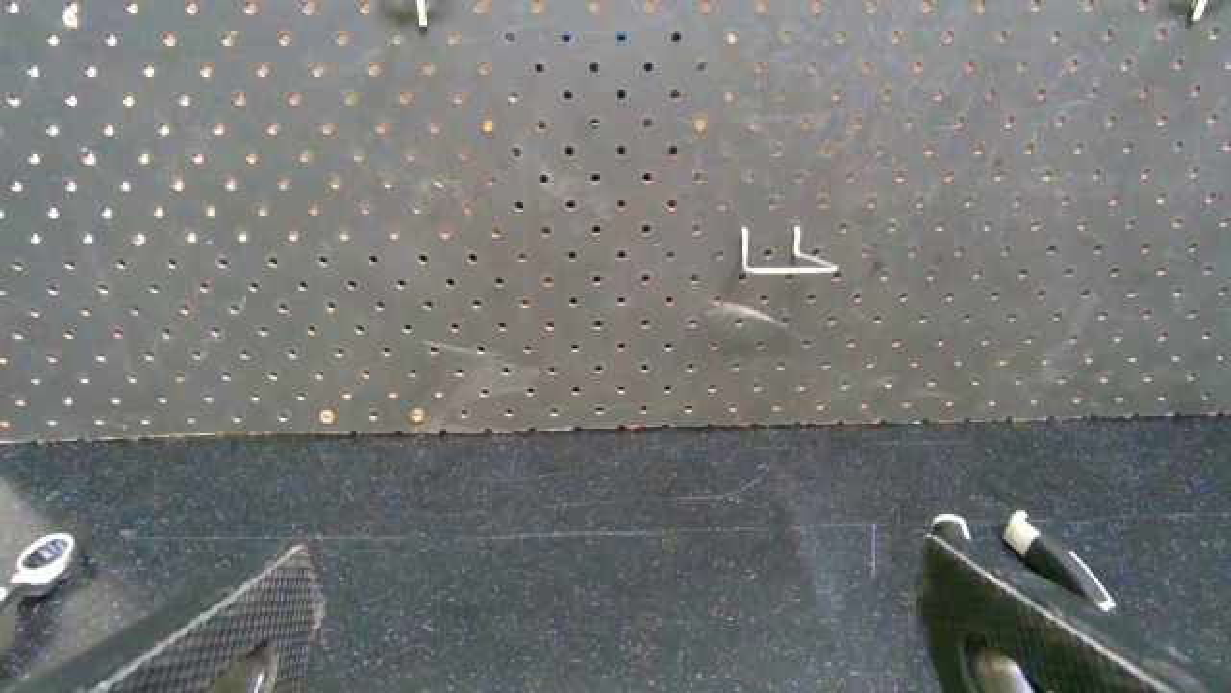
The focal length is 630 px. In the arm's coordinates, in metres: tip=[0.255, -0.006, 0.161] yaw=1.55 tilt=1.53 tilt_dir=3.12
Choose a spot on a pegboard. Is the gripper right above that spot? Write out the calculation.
Pegboard: pixel (370, 224)
Going straight down, the gripper lands: below the picture
Offset right in the picture ≈ -0.135 m
Offset up in the picture ≈ 0.237 m
Picture right, in the arm's axes = (cos(yaw), sin(yaw)) = (cos(1.55), sin(1.55)) = (0.021, 1.000)
Picture up, in the arm's axes = (-sin(yaw), cos(yaw)) = (-1.000, 0.021)
Move = offset right × picture right + offset up × picture up = -0.135 × (0.021, 1.000) + 0.237 × (-1.000, 0.021) = (-0.240, -0.130) m
Target = tip + move = (0.255, -0.006) + (-0.240, -0.130) = (0.015, -0.136) m
Distance to move = √((-0.240)² + (-0.130)²) = 0.273 m
Lined up (within 0.02 m)? 0.273 ≥ 0.02, so no
